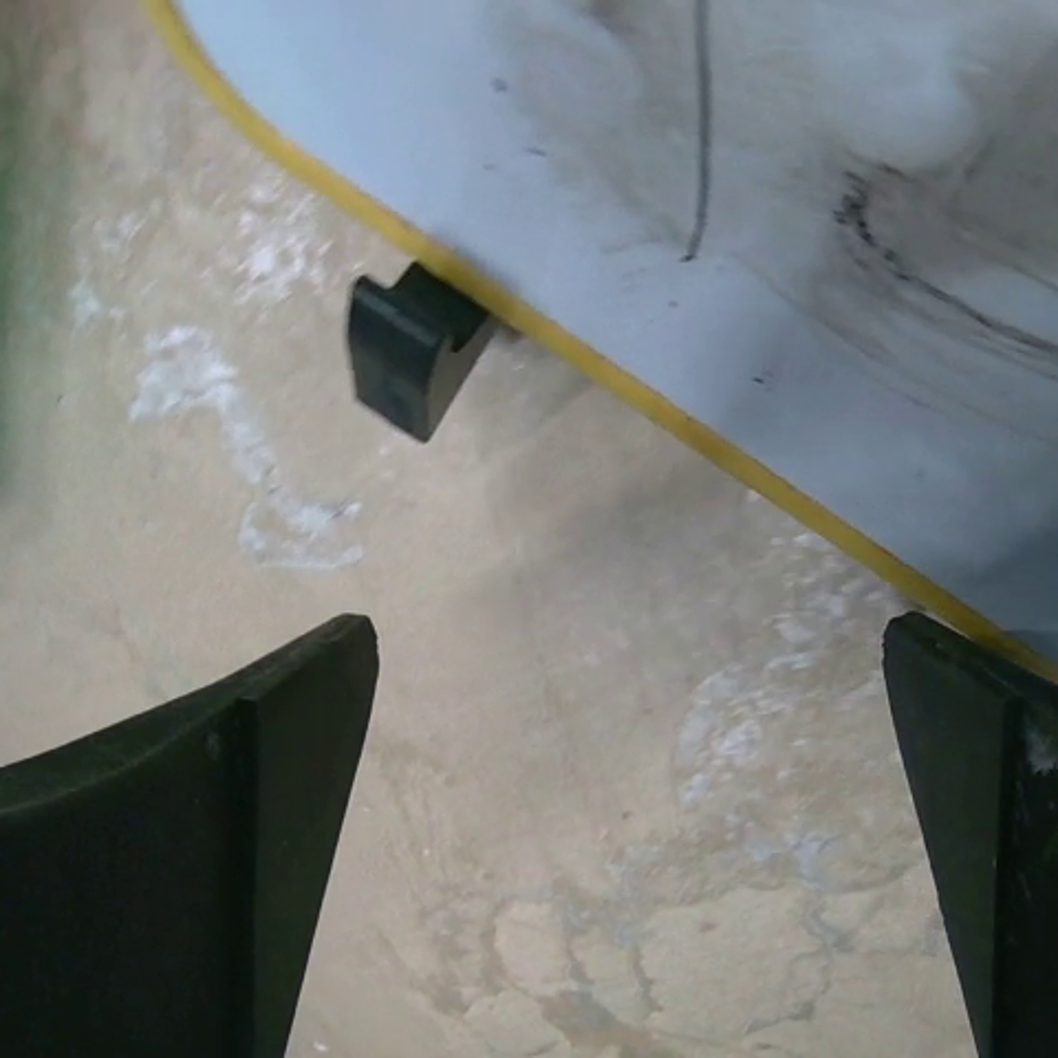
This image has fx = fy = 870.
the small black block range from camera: 5.2 inches
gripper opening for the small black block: 0.9 inches
